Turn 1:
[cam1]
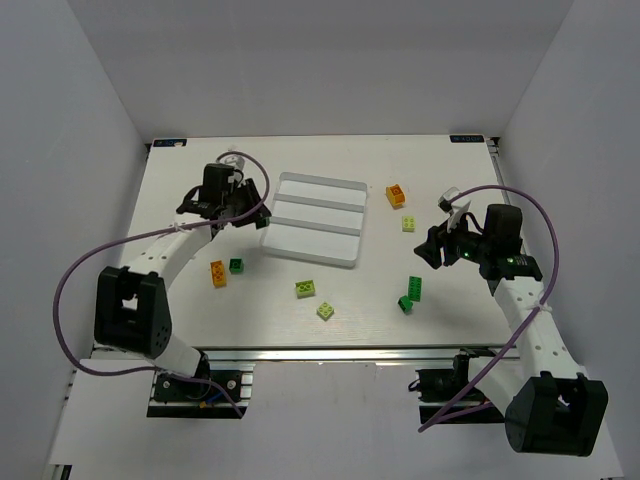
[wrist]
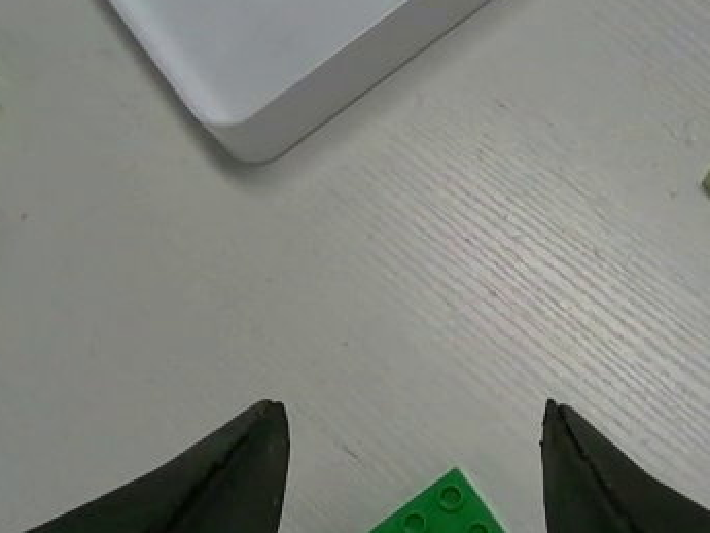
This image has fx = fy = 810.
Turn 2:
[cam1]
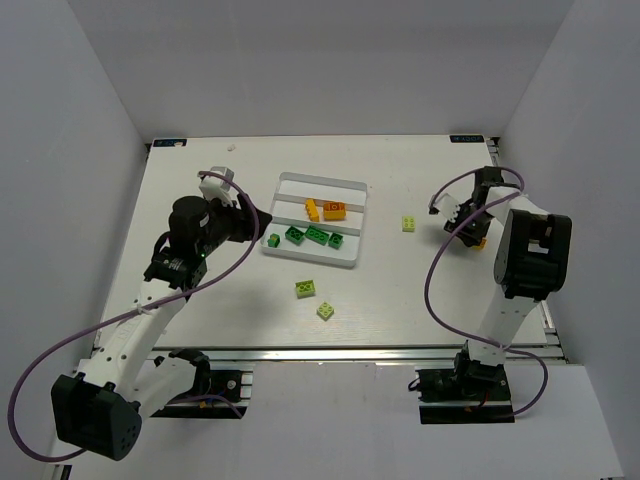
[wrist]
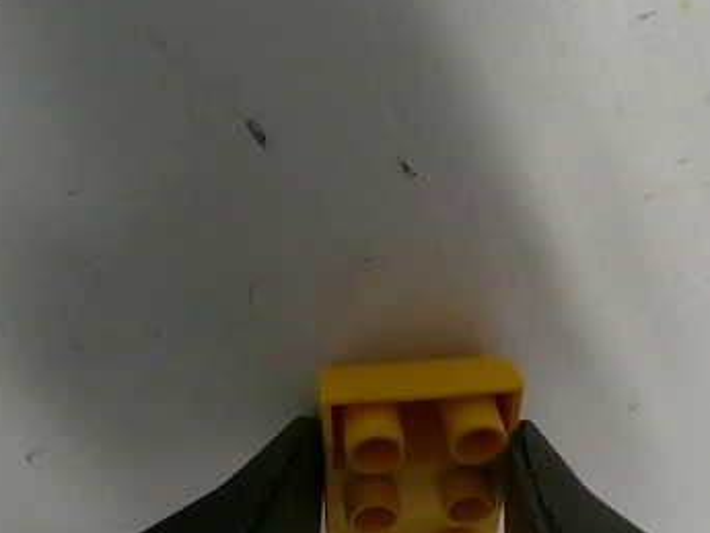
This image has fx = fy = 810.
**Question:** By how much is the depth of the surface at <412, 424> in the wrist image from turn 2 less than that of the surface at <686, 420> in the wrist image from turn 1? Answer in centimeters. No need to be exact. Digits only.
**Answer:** 15

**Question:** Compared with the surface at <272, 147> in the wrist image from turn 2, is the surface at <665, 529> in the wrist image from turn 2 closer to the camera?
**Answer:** No

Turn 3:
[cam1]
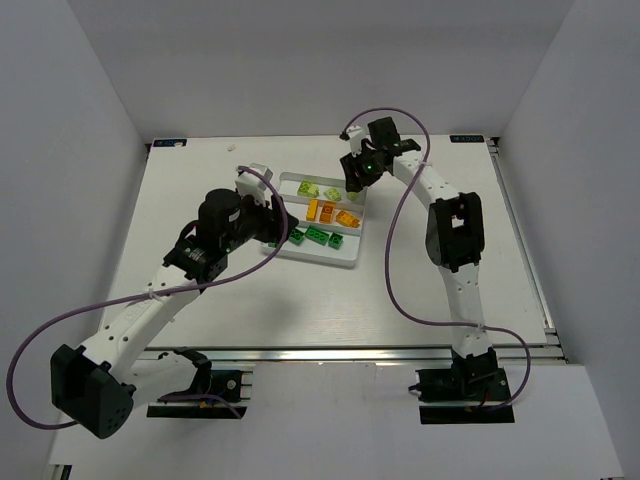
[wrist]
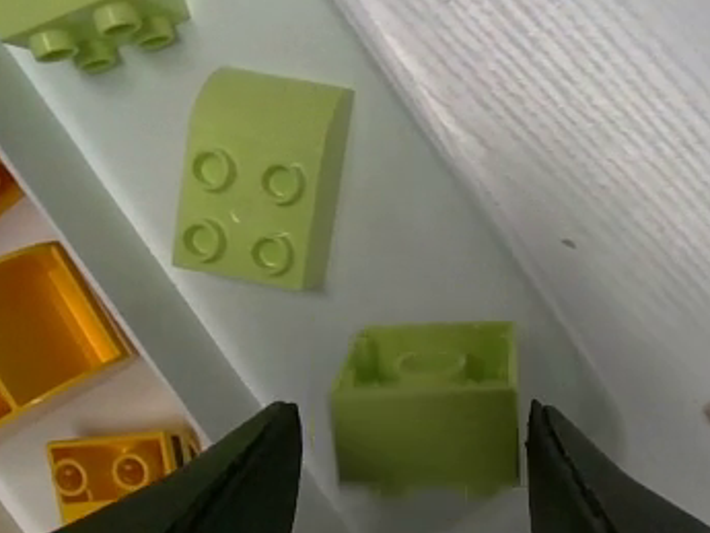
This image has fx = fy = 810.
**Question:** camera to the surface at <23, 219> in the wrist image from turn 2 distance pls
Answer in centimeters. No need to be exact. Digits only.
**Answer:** 12

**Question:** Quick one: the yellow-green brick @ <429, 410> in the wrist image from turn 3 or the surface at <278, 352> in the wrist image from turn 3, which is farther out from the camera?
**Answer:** surface at <278, 352> in the wrist image from turn 3

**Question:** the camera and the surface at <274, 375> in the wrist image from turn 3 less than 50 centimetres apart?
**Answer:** Yes

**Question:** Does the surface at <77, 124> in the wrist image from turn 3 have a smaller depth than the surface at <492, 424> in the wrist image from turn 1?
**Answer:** Yes

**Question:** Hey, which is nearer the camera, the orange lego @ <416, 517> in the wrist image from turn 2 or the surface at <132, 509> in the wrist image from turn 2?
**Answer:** orange lego @ <416, 517> in the wrist image from turn 2

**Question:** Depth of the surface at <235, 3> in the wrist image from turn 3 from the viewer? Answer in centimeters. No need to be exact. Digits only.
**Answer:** 20

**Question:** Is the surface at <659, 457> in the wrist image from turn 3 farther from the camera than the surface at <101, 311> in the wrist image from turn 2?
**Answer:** Yes

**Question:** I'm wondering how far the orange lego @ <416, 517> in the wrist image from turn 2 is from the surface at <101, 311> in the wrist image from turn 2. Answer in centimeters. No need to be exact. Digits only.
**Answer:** 6

